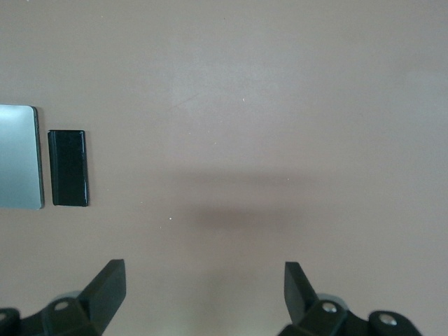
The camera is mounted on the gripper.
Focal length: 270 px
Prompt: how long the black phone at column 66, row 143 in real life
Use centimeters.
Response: 15.5 centimeters.

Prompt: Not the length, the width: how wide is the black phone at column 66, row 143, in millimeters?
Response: 77 millimeters.

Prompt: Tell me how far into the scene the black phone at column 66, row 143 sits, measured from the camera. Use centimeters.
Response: 54.3 centimeters.

